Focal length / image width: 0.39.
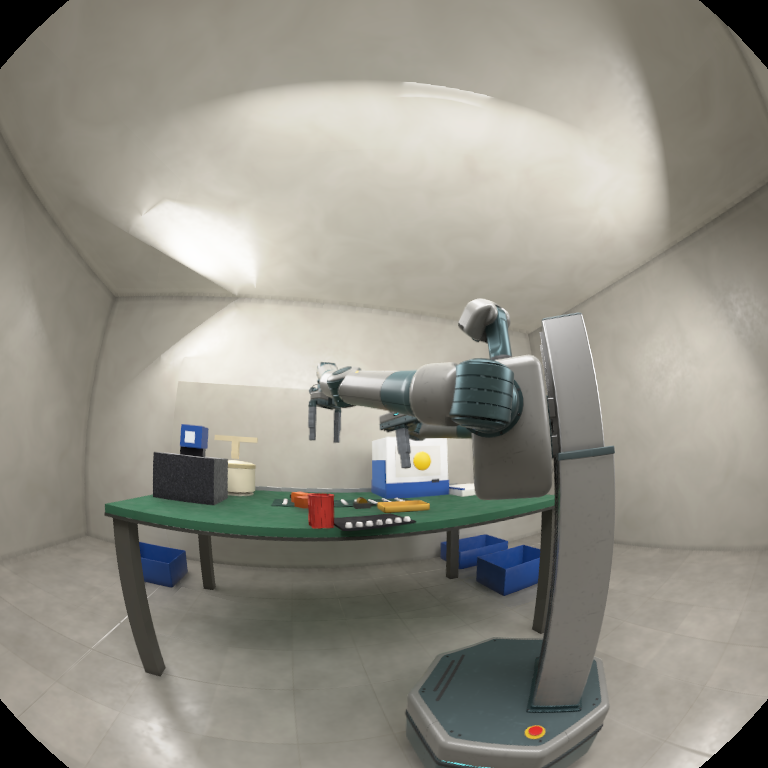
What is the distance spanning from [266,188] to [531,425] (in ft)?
5.682

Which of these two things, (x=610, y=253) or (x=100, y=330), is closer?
(x=610, y=253)

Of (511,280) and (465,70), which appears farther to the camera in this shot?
(511,280)

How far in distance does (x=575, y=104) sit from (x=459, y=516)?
188.9 centimetres

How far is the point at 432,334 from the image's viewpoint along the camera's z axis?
116.13 inches

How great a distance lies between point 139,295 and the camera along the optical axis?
2178 mm

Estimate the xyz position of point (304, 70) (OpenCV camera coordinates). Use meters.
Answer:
(-0.324, -1.279, 0.705)

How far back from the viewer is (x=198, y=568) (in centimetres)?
169.3

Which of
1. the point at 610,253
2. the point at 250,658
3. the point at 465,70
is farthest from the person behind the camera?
the point at 610,253

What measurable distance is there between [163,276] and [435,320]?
104.65 inches

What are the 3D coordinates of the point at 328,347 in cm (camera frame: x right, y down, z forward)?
(-49.3, -32.4, 261.5)

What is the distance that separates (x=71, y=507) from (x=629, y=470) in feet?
15.761

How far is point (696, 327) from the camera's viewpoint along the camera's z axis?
132.4cm

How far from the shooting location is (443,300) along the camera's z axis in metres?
2.678

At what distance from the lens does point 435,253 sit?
79.25 inches

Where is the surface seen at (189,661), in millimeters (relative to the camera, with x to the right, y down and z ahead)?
(-808, 1153, 661)

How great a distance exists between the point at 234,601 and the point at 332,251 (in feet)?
7.965

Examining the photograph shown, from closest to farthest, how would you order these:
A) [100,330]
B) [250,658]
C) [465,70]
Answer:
[465,70] < [250,658] < [100,330]

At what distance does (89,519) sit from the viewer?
1564 millimetres

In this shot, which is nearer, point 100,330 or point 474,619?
point 474,619

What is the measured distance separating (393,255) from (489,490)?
1887 mm

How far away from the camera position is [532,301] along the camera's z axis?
8.544 ft

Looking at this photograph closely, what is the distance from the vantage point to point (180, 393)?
1868 millimetres
